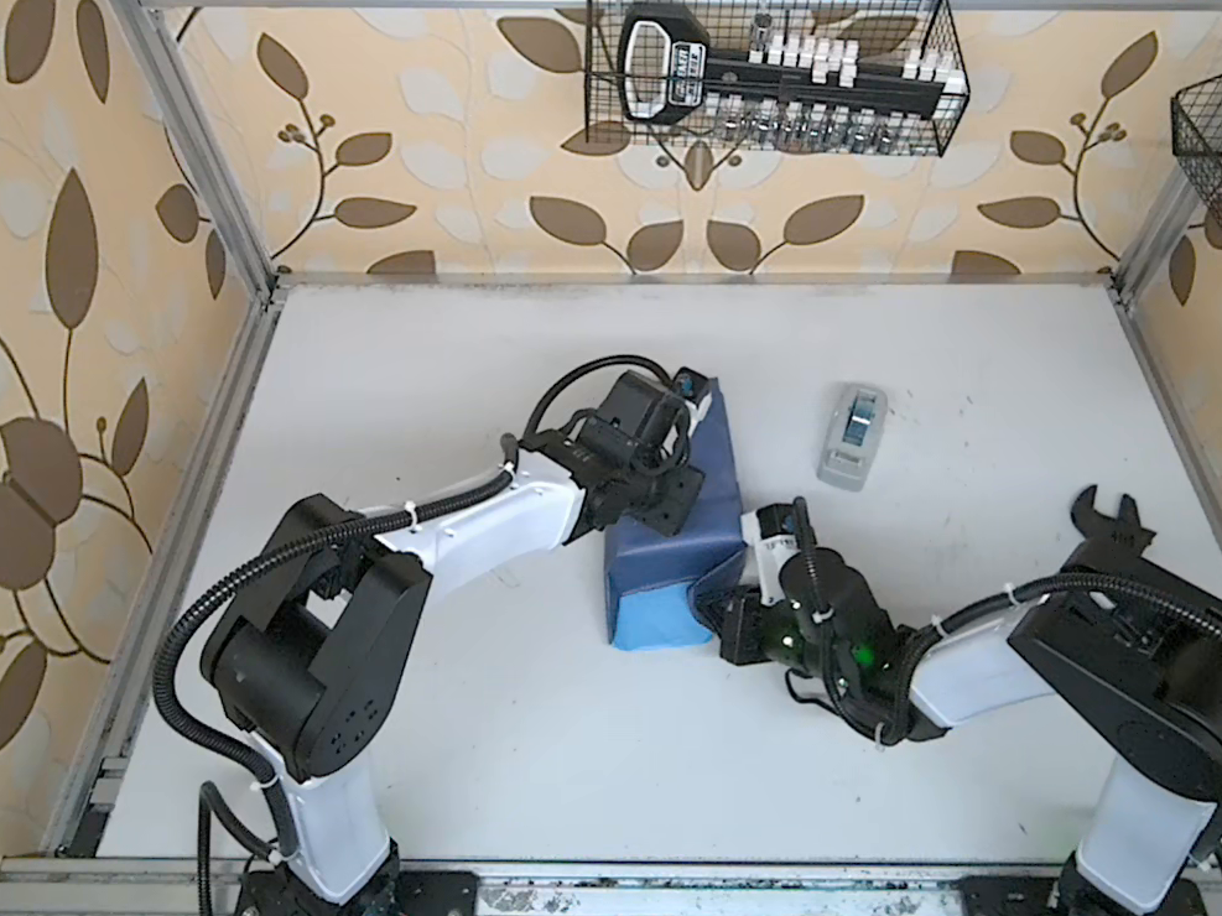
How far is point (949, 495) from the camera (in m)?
1.015
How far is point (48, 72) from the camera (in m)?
0.839
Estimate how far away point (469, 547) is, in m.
0.563
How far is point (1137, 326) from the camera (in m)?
1.230
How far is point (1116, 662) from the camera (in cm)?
49.5
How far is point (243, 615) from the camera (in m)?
0.504
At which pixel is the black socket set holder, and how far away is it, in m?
(786, 86), 0.846 m
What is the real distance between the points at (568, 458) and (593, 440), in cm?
6.0
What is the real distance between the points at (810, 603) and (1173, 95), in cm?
59.6
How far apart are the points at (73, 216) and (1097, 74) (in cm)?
109.4
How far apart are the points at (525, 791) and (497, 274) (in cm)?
66.4
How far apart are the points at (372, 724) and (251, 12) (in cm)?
78.5
